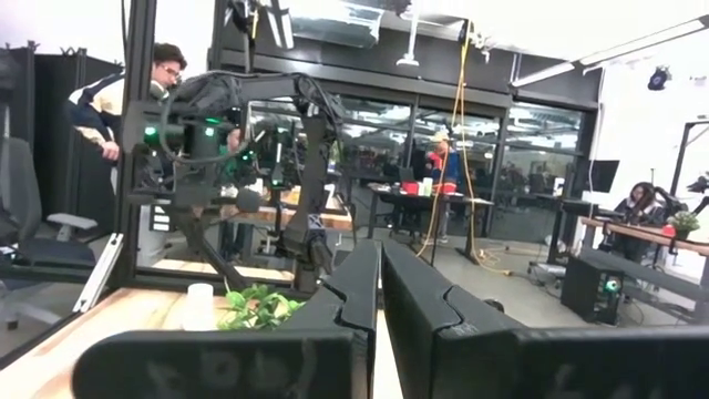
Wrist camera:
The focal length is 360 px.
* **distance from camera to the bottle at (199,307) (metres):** 0.57
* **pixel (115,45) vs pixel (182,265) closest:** pixel (182,265)
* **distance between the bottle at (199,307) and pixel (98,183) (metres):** 3.18
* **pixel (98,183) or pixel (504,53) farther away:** pixel (504,53)
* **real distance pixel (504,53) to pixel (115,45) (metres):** 4.48
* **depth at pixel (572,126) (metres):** 4.99
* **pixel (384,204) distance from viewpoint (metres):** 4.67
